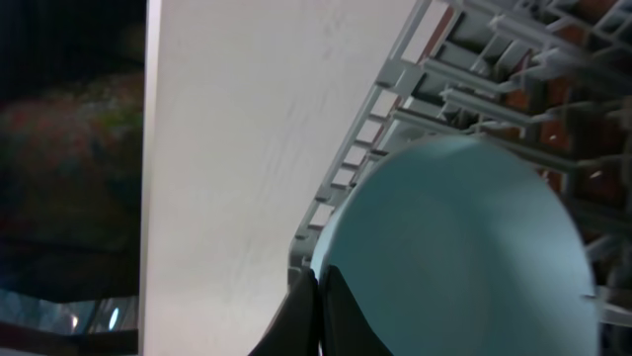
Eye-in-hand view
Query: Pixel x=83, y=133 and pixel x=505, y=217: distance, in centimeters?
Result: 240.3 centimeters.
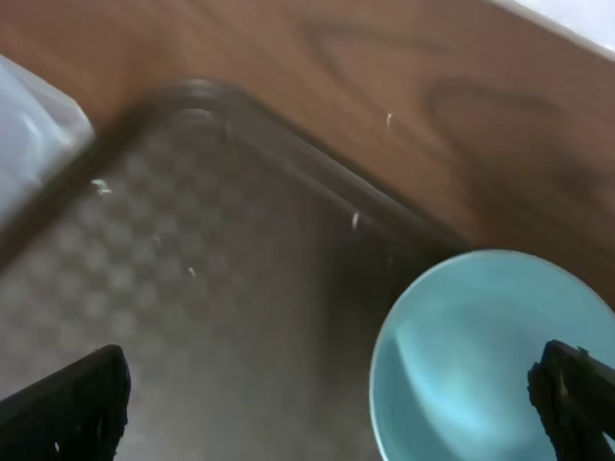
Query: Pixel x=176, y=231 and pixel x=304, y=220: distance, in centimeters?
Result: 7.1 centimeters.
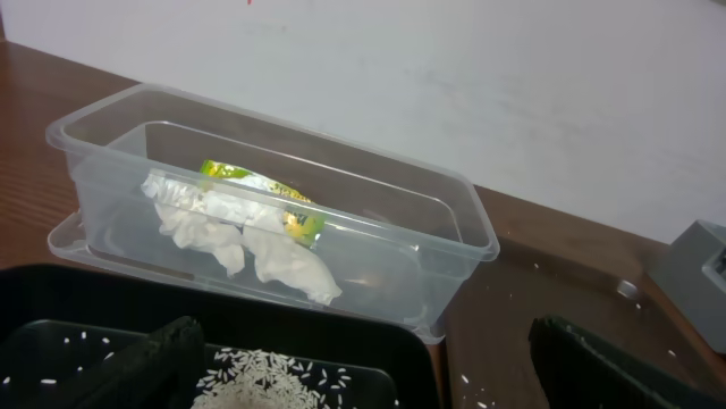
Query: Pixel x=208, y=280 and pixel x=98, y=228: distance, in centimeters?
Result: 9.3 centimeters.
